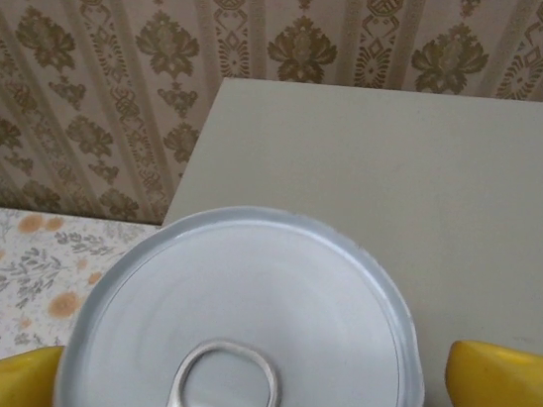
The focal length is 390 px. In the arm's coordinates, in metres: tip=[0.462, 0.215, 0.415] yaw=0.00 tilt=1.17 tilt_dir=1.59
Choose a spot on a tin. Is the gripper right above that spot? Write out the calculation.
Tin: pixel (270, 280)
Where the gripper would land: (263, 362)
Error right in the picture ≈ 0.002 m
Error up in the picture ≈ 0.014 m
Picture right, in the arm's axes = (cos(yaw), sin(yaw)) = (cos(0.00), sin(0.00)) = (1.000, 0.000)
Picture up, in the arm's axes = (-sin(yaw), cos(yaw)) = (0.000, 1.000)
Move = error right · picture right + error up · picture up = 0.002 · (1.000, 0.000) + 0.014 · (0.000, 1.000) = (0.002, 0.014) m
Goal = tip + move = (0.462, 0.215) + (0.002, 0.014) = (0.464, 0.229) m
Length of the move = √(0.002² + 0.014²) = 0.014 m
Lined up (within 0.02 m)? 0.014 < 0.02, so yes
